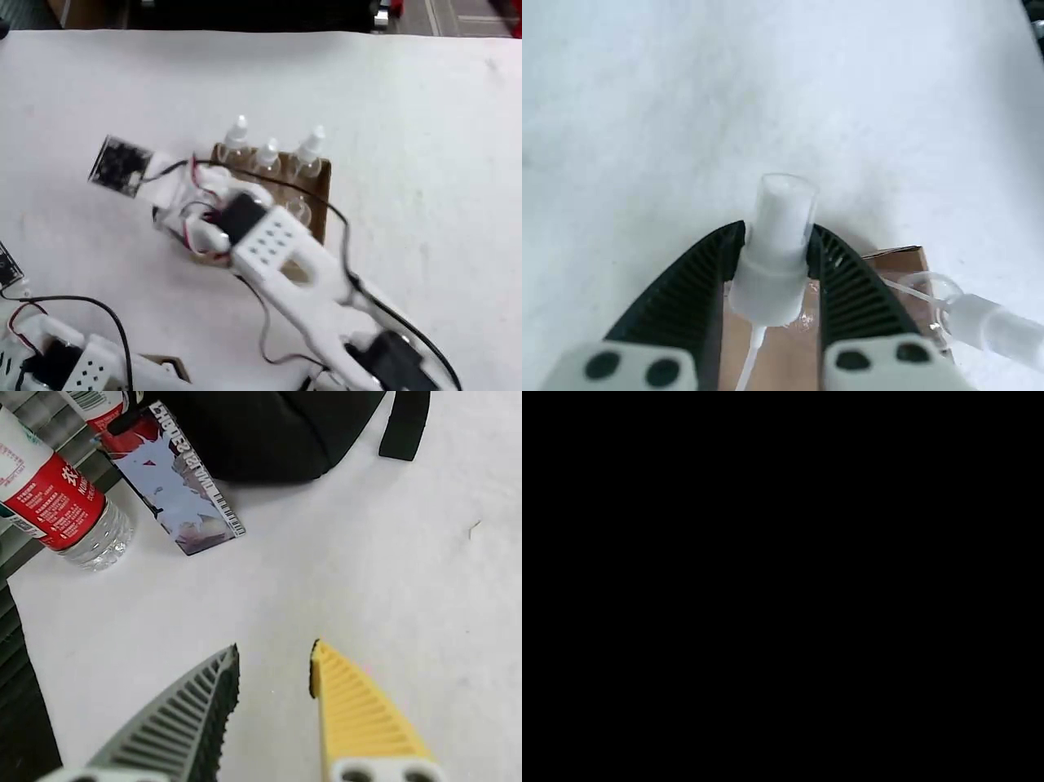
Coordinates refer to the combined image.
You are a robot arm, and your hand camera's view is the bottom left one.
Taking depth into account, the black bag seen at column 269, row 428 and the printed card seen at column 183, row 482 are 2.7 inches apart.
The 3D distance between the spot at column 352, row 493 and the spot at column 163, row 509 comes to 5.2 inches.
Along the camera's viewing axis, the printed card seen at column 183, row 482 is 9.8 inches out.
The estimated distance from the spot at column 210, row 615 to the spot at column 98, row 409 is 5.8 inches.
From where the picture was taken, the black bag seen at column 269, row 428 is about 9.6 inches away.
